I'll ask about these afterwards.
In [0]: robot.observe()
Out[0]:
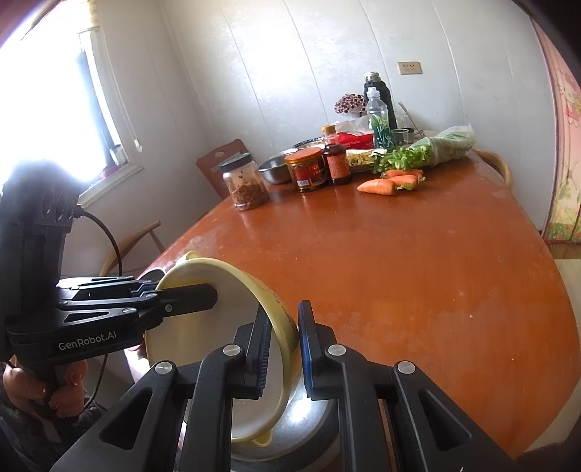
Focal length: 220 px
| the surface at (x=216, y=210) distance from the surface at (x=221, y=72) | 113 centimeters. |
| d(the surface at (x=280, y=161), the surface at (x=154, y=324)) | 71 centimeters. |
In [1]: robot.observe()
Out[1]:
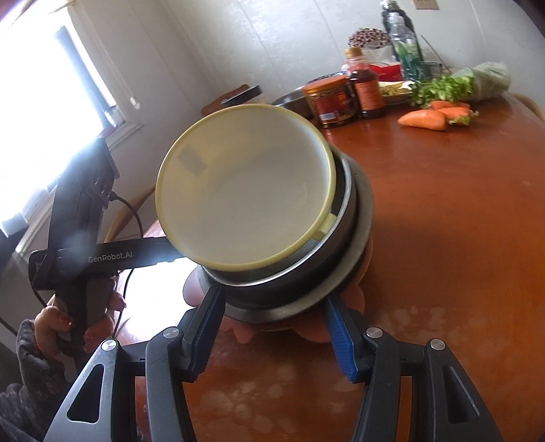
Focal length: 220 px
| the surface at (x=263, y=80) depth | 116 centimeters. |
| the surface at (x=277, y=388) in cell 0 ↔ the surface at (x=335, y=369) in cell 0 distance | 6 centimeters. |
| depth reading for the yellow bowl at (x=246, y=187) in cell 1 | 14 centimeters. |
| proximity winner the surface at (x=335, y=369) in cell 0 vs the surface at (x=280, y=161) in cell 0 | The surface at (x=335, y=369) in cell 0. |
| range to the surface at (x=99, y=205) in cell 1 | 16 centimeters. |
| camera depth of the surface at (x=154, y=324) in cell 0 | 11 centimeters. |
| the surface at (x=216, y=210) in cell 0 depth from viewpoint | 68 centimeters. |
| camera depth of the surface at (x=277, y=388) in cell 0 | 11 centimeters. |
